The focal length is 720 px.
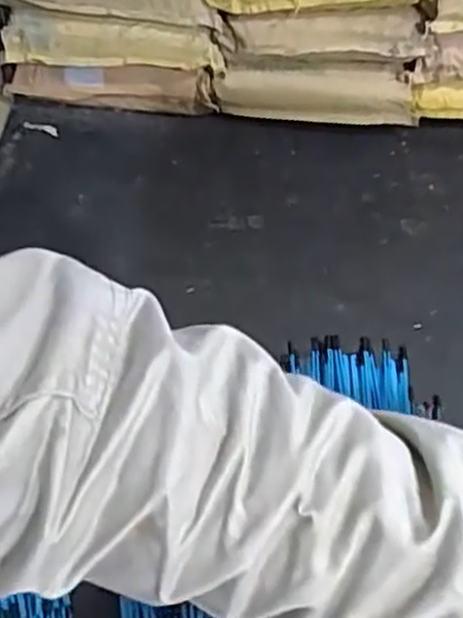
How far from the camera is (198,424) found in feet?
0.790

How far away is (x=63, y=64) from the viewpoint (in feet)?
4.529

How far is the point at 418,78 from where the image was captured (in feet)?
4.523

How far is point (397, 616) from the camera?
244mm

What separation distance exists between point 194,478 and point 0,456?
0.210 ft

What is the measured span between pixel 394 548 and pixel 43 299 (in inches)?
5.57

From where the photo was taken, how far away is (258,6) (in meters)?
1.297

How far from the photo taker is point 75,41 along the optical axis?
131.5 cm

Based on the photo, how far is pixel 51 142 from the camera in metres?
1.501

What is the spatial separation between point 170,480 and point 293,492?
0.041 m

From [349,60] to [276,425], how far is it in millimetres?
1259

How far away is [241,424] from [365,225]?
117.2 cm

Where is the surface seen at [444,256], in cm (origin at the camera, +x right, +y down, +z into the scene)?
(40.1, -10.0, 133.5)

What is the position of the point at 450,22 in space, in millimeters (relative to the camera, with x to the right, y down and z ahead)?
(406, -529, 1279)

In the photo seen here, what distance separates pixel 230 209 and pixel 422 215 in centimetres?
37.5

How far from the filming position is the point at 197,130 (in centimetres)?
149.7

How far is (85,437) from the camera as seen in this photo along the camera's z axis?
9.09 inches

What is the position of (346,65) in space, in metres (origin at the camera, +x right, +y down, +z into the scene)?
(0.227, -0.479, 1.376)
